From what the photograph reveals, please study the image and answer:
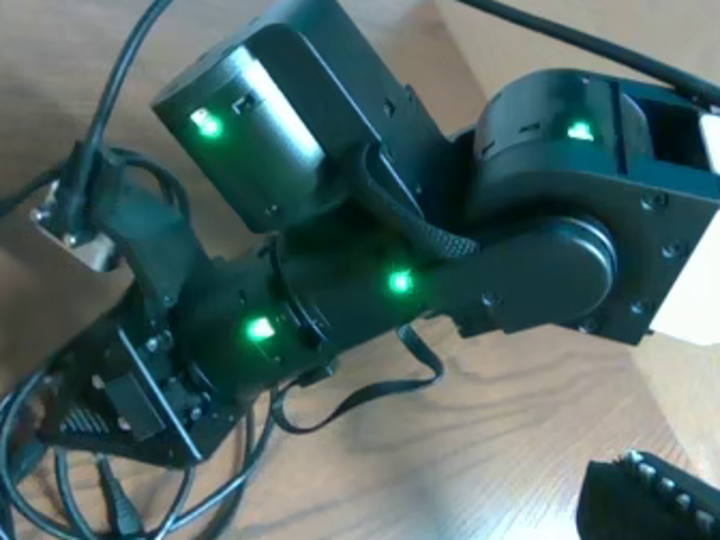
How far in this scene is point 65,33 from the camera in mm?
512

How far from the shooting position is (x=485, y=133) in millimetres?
254

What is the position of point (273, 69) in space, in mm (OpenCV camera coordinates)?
(-28, -63, 217)

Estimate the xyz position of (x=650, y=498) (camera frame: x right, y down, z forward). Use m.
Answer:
(0.035, 0.028, 0.091)

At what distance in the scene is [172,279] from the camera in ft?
0.980

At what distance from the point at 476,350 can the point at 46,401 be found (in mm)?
477

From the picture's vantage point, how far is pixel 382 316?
0.854ft

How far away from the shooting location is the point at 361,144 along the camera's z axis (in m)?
0.227

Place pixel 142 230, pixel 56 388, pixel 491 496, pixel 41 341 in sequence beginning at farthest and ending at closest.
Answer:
1. pixel 491 496
2. pixel 41 341
3. pixel 56 388
4. pixel 142 230

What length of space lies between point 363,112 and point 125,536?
27.9 cm

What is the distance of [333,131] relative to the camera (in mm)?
226

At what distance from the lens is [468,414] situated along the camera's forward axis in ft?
2.182

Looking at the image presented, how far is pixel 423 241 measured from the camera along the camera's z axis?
23.0 centimetres

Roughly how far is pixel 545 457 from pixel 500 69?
1.922 feet

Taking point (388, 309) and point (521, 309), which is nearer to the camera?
point (521, 309)

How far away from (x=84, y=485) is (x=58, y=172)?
0.671ft

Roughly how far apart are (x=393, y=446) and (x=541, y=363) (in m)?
0.299

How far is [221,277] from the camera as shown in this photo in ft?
0.960

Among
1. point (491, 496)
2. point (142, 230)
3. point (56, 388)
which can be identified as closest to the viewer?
point (142, 230)

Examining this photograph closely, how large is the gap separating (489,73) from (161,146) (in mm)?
666

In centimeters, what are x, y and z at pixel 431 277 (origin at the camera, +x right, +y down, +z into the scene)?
(2.2, 0.2, 23.3)

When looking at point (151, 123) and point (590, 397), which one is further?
point (590, 397)

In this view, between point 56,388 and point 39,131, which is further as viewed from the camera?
point 39,131
